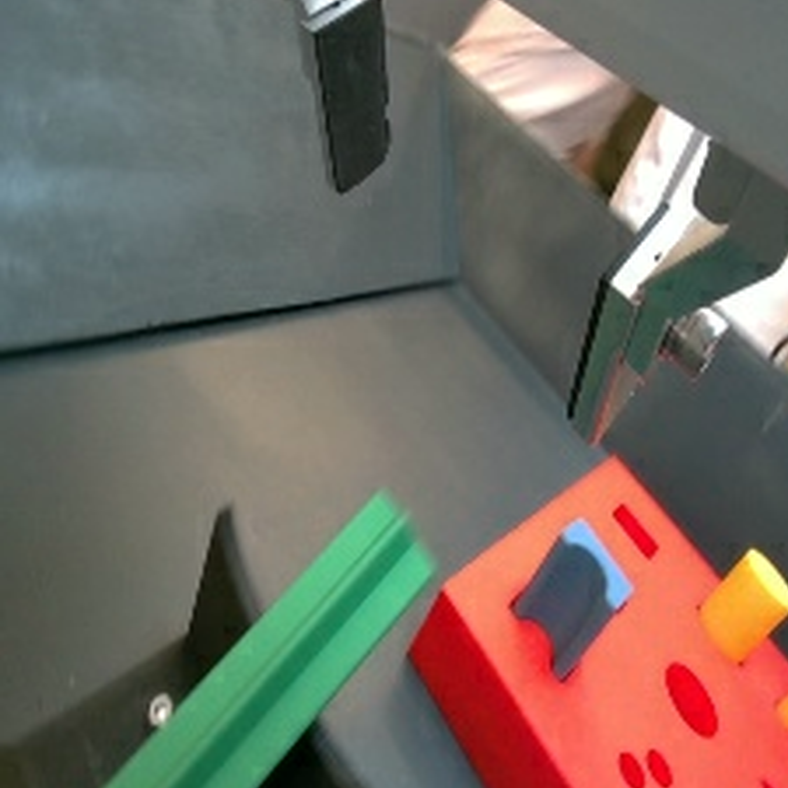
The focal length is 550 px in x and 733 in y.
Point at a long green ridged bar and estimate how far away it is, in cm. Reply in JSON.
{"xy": [236, 726], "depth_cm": 18.5}
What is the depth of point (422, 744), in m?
0.289
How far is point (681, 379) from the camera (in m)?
0.524
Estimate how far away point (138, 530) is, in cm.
28.7
